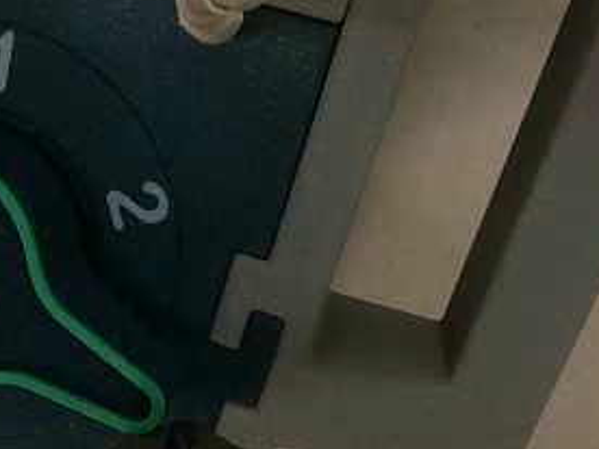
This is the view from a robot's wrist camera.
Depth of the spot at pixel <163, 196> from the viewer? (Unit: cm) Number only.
14.8

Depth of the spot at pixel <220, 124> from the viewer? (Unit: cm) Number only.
14.5

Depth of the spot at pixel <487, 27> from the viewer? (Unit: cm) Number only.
22.2

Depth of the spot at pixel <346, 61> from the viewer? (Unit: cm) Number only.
14.1

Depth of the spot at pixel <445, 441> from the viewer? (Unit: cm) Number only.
15.4

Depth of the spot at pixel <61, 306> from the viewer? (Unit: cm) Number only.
13.1

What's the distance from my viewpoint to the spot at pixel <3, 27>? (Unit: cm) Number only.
14.4

